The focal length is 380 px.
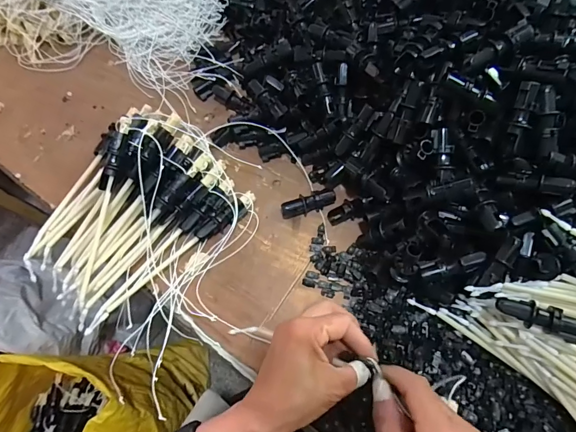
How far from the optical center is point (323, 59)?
454mm

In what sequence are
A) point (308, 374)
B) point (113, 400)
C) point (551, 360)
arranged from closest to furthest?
point (308, 374), point (551, 360), point (113, 400)

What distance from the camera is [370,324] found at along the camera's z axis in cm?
41.1

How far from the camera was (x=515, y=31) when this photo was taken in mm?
349

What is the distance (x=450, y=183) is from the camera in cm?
35.8

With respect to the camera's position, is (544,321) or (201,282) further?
(201,282)

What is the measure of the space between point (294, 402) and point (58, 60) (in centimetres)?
58.8

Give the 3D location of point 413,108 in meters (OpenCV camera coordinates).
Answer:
(0.132, -0.113, 0.394)

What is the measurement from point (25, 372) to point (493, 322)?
69.5cm

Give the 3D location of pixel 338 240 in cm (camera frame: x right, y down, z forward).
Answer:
(6.0, 2.9, 45.4)

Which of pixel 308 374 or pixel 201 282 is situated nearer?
pixel 308 374

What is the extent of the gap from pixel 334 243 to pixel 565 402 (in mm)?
266

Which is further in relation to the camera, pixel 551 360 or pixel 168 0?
pixel 168 0

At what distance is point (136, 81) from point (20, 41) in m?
0.211

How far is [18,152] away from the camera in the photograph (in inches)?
20.85

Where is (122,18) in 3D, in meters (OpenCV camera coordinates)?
(-0.246, -0.294, 0.574)

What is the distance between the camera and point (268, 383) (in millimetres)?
296

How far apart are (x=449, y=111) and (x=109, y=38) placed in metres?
0.504

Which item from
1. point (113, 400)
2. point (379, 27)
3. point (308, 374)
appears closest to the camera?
point (308, 374)

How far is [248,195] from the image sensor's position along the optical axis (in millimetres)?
472

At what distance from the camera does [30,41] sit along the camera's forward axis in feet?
1.890

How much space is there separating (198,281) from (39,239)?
187mm

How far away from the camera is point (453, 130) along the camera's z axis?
1.303 ft
